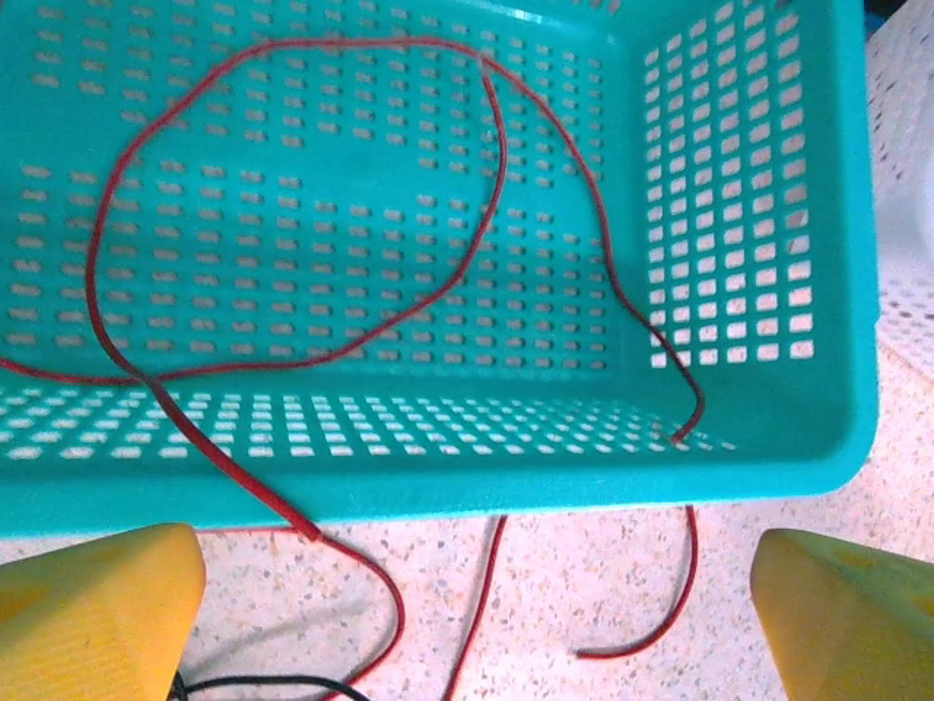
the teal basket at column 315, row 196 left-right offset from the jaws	Left 2.8 inches.
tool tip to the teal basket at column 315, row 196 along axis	7.1 inches.
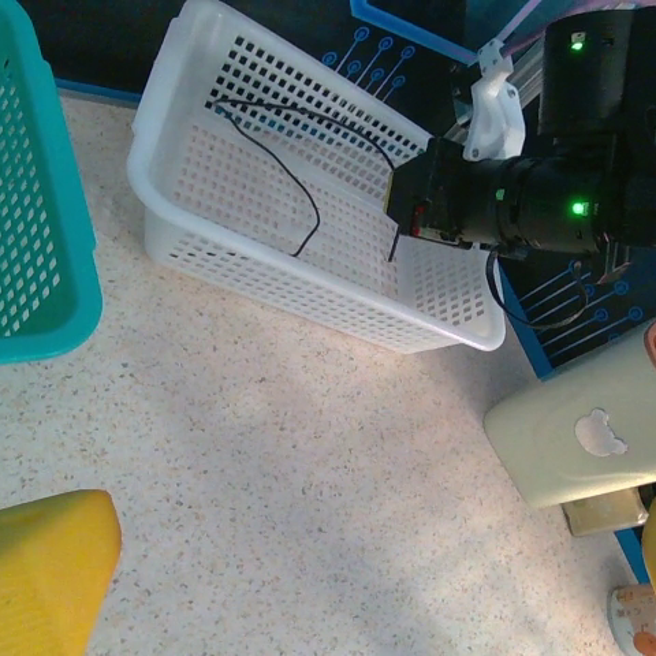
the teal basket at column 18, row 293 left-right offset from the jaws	Left 8.6 inches.
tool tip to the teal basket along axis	8.6 inches.
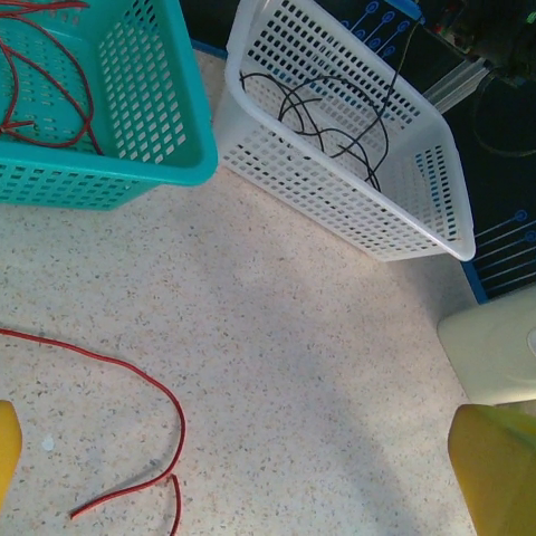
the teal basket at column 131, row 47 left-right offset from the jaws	Left 3.6 inches.
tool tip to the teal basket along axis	14.1 inches.
